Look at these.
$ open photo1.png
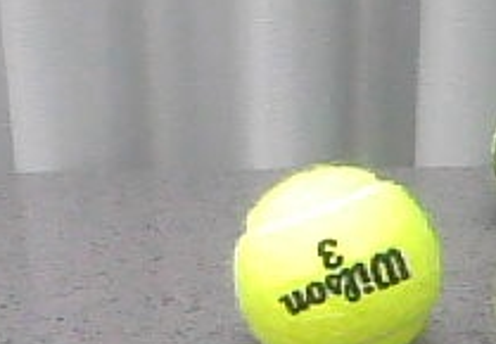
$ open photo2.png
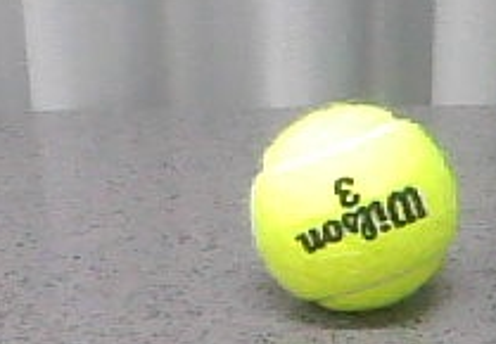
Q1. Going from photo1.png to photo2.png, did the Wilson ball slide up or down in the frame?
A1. Up

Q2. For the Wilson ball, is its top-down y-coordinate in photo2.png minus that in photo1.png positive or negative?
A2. Negative

